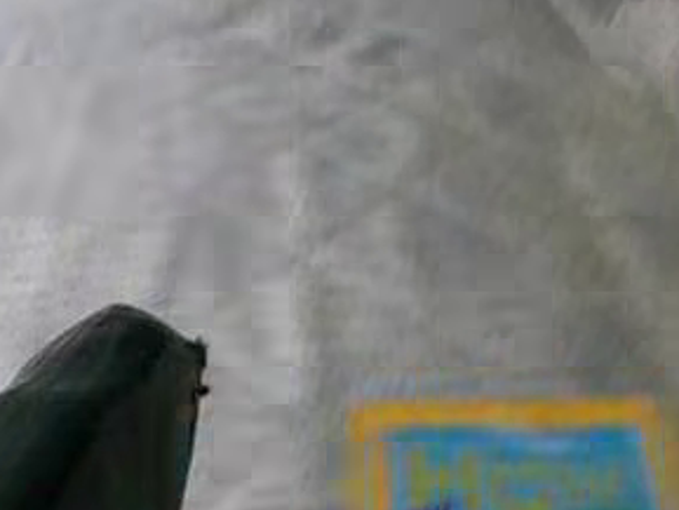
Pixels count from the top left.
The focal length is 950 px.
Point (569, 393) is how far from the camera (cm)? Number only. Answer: 51.1
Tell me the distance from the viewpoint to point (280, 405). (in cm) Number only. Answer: 50.9
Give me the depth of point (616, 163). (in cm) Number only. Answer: 69.2
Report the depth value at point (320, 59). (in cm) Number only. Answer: 81.1
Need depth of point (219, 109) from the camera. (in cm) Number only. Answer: 74.9
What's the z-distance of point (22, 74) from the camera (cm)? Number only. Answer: 79.4
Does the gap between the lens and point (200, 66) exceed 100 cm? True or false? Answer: false
